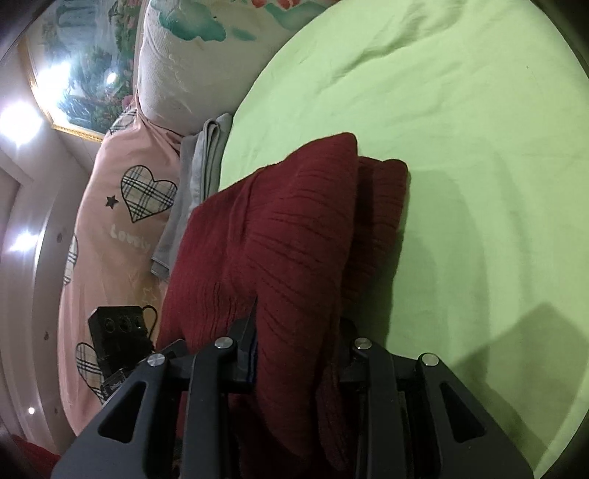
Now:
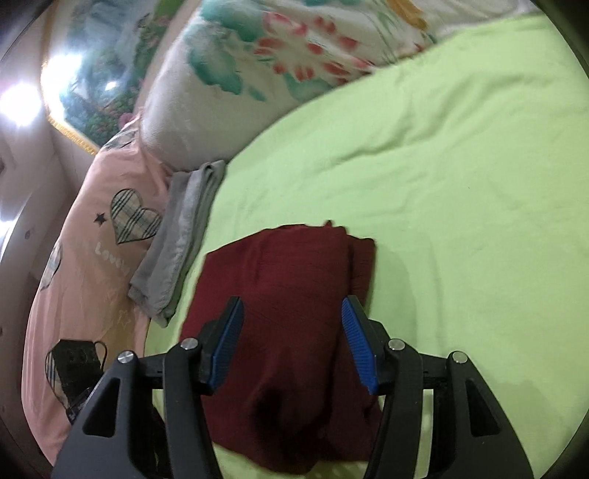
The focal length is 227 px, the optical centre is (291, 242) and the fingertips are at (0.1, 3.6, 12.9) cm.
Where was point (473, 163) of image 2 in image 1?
[520, 39]
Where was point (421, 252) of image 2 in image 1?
[478, 165]
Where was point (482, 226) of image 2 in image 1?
[569, 119]
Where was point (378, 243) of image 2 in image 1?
[412, 161]
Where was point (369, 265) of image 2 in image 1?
[401, 195]
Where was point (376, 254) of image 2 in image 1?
[410, 176]
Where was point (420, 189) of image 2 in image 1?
[457, 80]
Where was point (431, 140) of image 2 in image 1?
[455, 26]
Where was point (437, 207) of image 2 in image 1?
[490, 97]
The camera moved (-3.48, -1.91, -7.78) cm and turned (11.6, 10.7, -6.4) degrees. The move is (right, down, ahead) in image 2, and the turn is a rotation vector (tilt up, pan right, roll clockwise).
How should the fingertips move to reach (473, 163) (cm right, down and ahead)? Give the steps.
Match in image 1: (520, 39)
Lens distortion: too large to triangulate
Estimated depth ~ 15.7 cm
Right of the camera ~ 17.6 cm
Down from the camera ~ -7.7 cm
From the fingertips = (right, down, depth) - fingertips = (17.6, -7.7, 15.7) - (0.1, 3.6, 12.9) = (17.5, -11.3, 2.8) cm
Between the fingers? no
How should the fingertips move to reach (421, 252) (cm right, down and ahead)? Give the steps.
Match in image 1: (478, 165)
Lens distortion: too large to triangulate
Estimated depth ~ 17.6 cm
Right of the camera ~ 11.4 cm
Down from the camera ~ 0.9 cm
From the fingertips = (right, down, depth) - fingertips = (11.4, 0.9, 17.6) - (0.1, 3.6, 12.9) = (11.3, -2.7, 4.7) cm
Between the fingers? no
